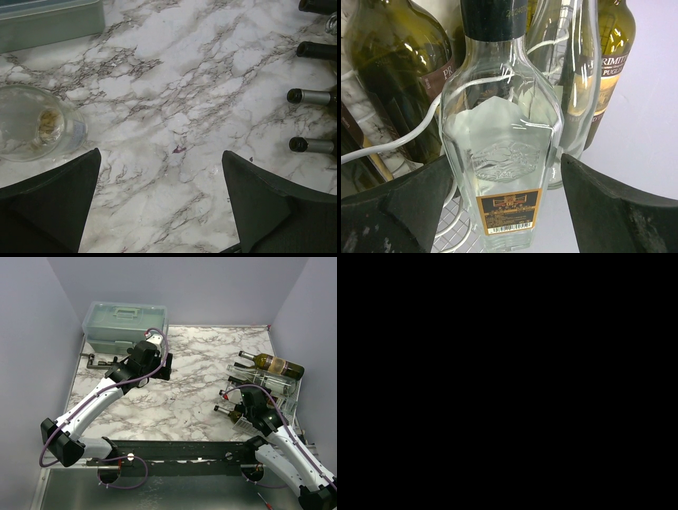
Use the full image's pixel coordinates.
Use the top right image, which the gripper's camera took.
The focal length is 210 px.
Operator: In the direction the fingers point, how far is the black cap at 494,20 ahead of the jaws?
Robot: 0.4 inches
